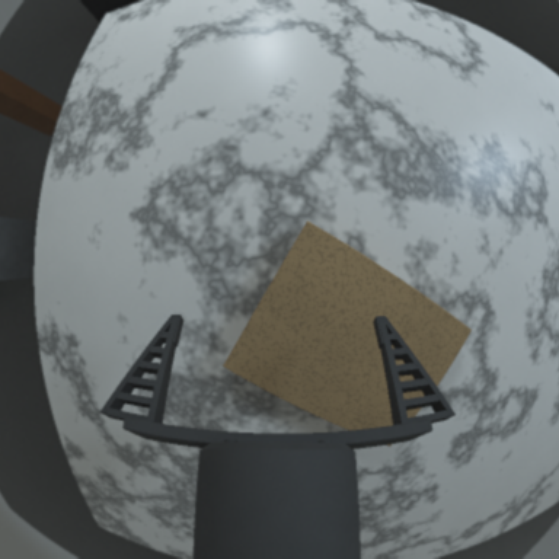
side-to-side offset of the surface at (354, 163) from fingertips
6.2 centimeters to the right
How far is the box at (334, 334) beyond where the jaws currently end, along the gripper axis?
1.8 centimeters
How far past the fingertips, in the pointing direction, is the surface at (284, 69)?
19.7 centimeters
